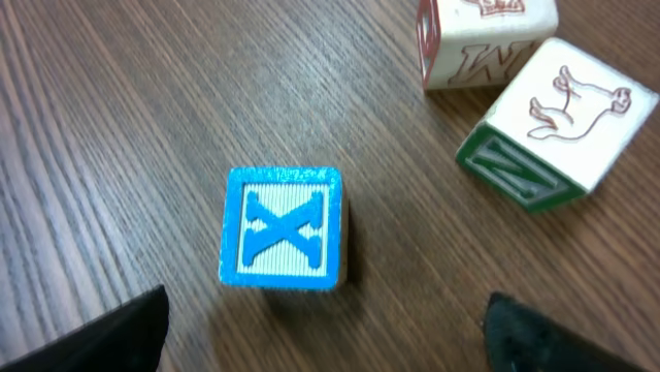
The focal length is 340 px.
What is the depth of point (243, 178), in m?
0.086
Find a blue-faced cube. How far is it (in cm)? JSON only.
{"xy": [285, 225], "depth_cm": 8.3}
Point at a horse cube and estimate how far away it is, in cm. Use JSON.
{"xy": [547, 143], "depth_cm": 8.0}
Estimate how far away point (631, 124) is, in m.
0.079
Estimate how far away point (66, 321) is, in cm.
11.4
